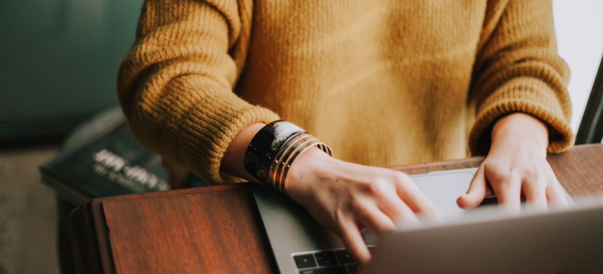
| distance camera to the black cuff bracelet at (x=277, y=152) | 611 mm |
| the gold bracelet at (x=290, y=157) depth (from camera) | 609 mm |
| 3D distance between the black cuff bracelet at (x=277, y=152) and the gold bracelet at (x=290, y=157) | 12 mm |
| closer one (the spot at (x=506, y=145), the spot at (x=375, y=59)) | the spot at (x=506, y=145) |
